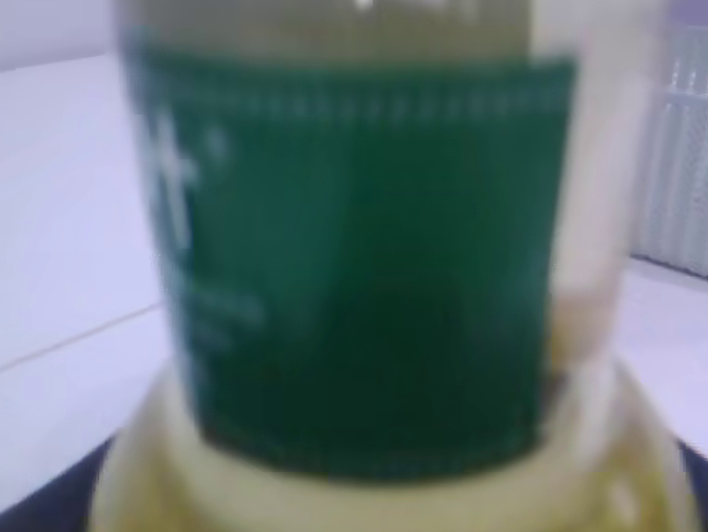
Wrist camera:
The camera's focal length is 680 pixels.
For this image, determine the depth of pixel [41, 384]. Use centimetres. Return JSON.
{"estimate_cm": 28.9}
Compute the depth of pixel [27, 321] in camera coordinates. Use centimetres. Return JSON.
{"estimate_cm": 33.0}
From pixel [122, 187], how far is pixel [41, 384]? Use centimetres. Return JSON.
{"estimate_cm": 21.1}
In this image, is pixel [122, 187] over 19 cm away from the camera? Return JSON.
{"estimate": true}
